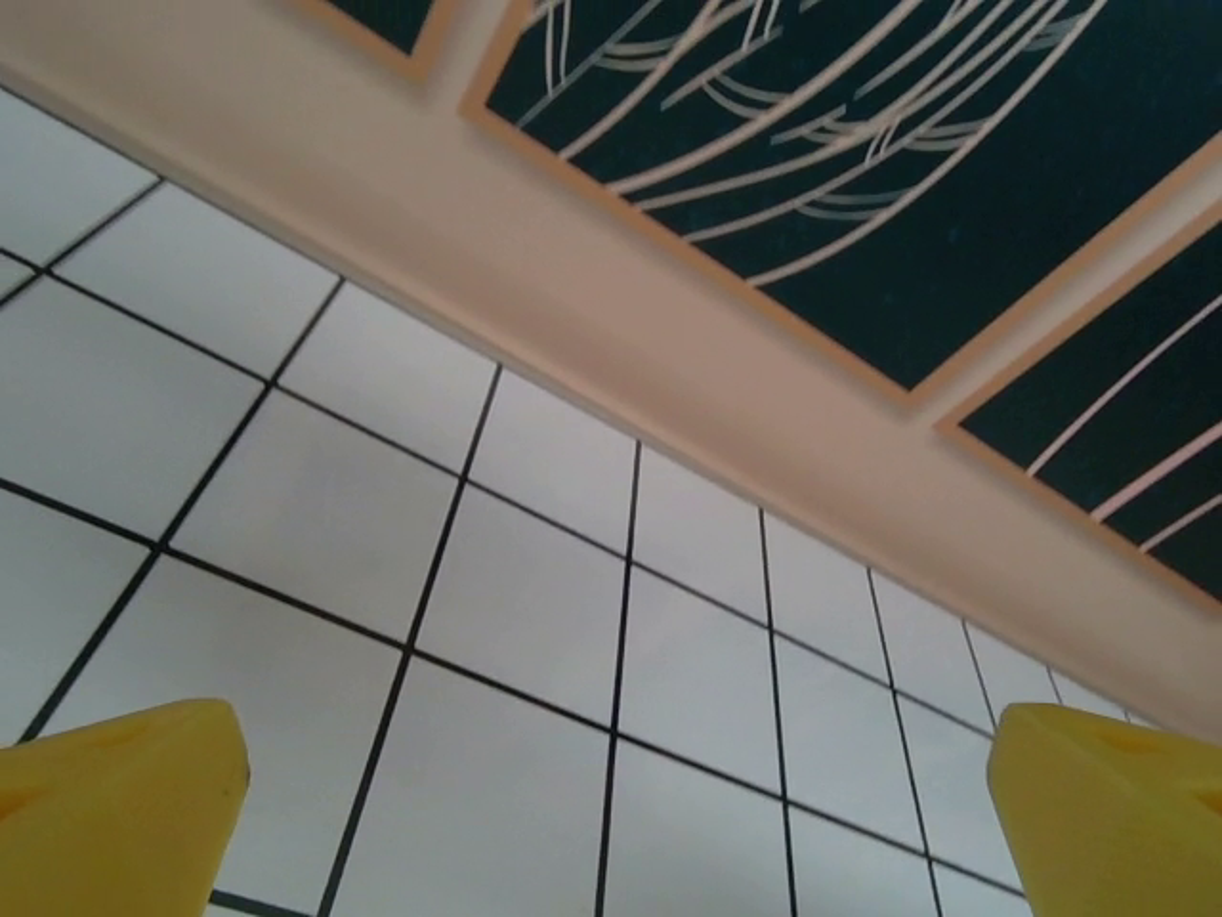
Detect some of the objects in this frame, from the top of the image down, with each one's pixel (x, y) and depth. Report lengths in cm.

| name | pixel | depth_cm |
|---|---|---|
| dark green framed panel | [886, 180] | 39.6 |
| dark green framed panel | [1116, 417] | 48.1 |

